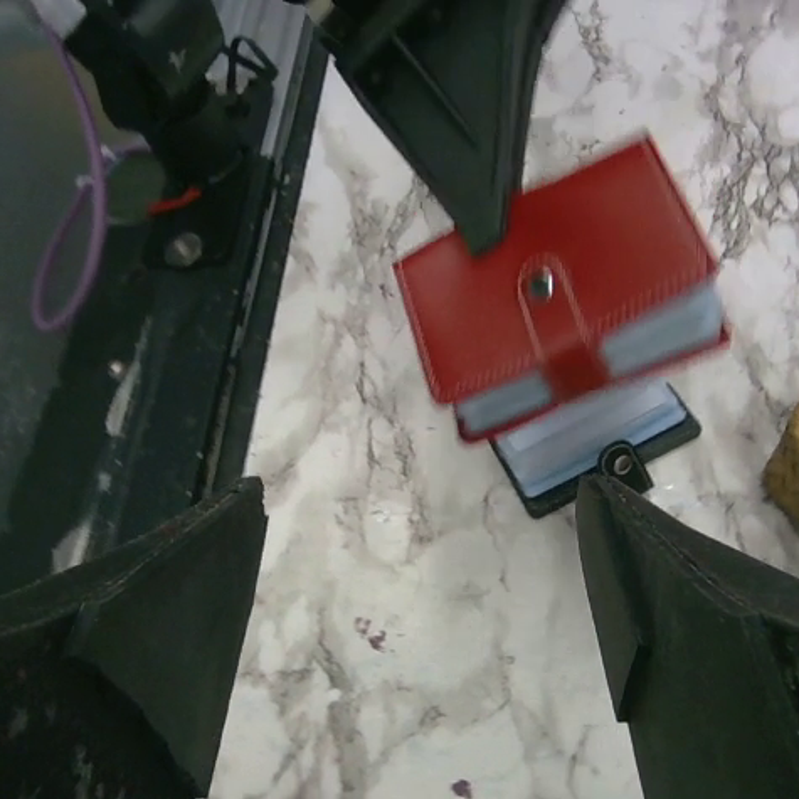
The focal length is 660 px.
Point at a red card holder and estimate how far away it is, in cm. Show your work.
Location: (603, 244)
Edge pixels: (420, 358), (696, 229)
Apparent size = √((696 − 420)² + (358 − 229)²) = 305 px
Actual size ≈ 10.2 cm
Distance from the camera = focal length × actual size / apparent size = 660 × 10.2 / 305 = 22.1 cm
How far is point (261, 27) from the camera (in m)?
0.610
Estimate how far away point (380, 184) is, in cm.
48.6
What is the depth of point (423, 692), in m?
0.321
